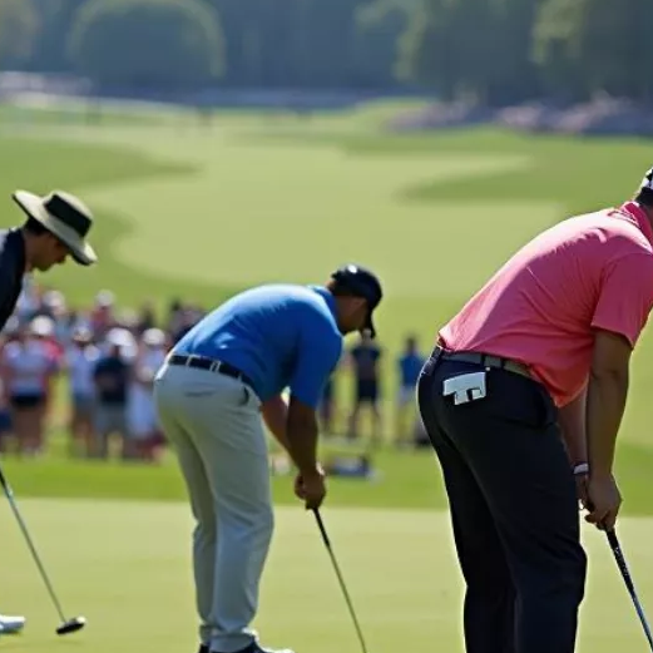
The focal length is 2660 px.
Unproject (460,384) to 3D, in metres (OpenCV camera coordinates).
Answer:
(0.40, 0.17, 7.90)

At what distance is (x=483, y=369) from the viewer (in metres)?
7.90

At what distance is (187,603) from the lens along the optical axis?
12522 mm

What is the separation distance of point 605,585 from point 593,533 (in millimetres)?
2683

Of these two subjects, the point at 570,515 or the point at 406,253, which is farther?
the point at 406,253

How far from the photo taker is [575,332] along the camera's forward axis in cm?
791

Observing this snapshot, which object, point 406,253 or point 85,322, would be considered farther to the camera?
point 406,253

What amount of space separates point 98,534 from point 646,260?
28.0 feet

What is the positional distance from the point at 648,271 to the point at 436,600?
4957mm

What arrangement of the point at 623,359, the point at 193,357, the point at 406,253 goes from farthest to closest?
the point at 406,253 > the point at 193,357 > the point at 623,359

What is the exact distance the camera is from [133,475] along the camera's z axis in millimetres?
23631

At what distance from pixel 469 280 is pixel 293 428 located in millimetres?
55683

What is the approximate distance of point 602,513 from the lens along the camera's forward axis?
7911 mm

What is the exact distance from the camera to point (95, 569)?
550 inches

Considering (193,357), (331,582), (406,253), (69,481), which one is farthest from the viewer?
(406,253)

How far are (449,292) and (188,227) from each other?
18.1 metres

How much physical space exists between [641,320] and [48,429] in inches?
1119

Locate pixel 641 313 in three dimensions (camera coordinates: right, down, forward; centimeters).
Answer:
(92, -4, 779)

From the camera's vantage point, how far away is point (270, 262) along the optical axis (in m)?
68.9

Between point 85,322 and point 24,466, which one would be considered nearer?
point 24,466

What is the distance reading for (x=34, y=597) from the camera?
12.8m

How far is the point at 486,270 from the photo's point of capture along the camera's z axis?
2676 inches

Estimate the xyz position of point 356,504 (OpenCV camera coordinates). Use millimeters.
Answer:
(244, 1451, 21790)
